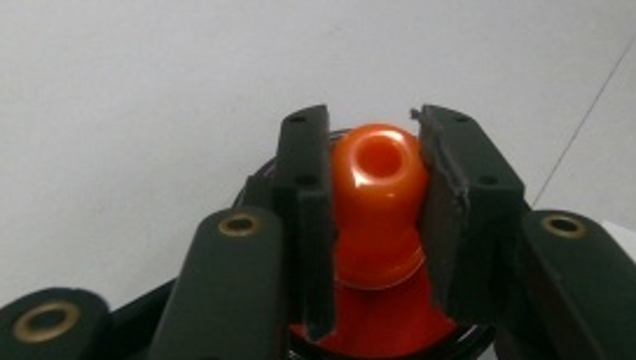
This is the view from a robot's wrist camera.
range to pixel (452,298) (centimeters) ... 8.2
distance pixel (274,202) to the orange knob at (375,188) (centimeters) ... 2.5
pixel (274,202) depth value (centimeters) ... 7.8
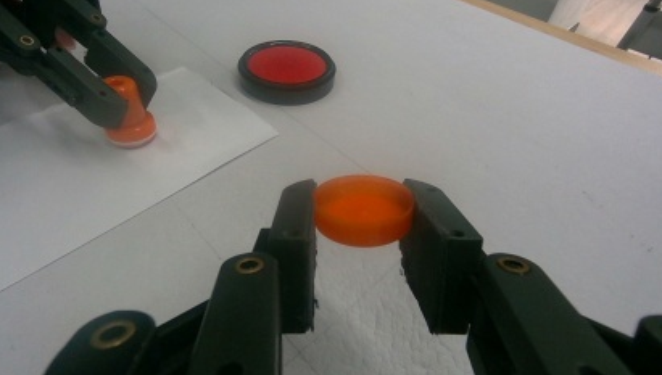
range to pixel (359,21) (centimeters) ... 33.9
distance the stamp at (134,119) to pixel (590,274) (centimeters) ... 24.0
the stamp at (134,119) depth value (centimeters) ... 18.5
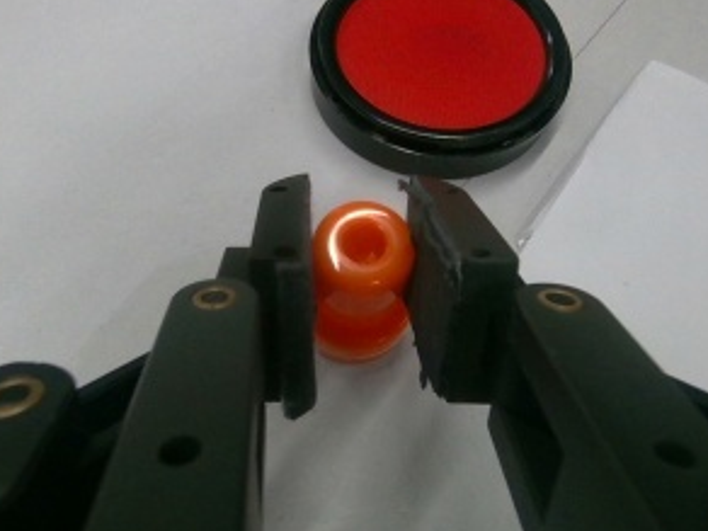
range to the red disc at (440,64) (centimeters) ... 13.8
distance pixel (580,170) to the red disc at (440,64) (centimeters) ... 4.6
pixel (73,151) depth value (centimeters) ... 13.4
